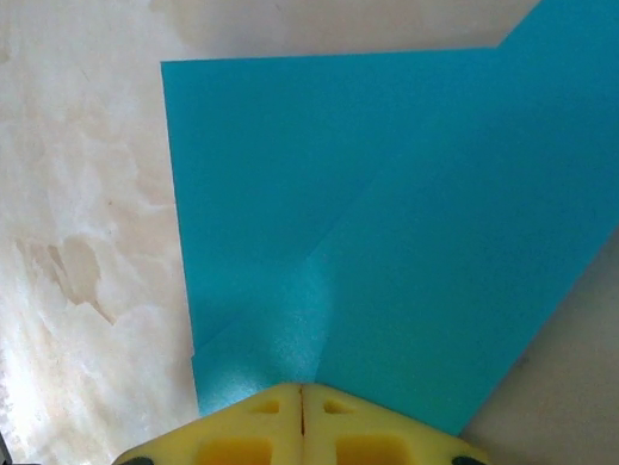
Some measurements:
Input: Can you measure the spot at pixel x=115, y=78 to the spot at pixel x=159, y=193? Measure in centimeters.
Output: 3.0 centimeters
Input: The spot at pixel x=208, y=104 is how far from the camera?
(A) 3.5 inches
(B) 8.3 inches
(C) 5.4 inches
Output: A
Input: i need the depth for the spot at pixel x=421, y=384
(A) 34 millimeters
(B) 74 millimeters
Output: B
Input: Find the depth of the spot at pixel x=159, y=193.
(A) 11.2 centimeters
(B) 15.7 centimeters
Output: A
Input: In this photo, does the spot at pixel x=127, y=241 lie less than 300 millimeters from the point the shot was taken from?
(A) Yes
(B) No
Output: A
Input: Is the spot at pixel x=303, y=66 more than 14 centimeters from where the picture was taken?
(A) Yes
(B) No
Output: B
